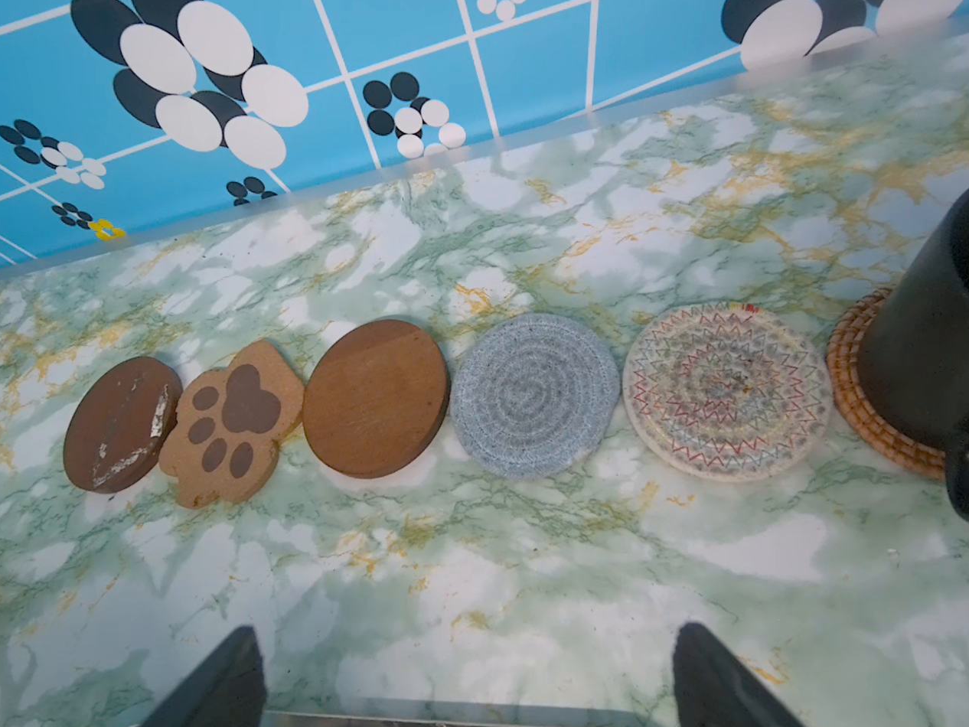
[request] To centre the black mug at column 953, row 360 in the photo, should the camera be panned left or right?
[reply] right
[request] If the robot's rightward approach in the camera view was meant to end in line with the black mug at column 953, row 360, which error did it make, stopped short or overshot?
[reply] stopped short
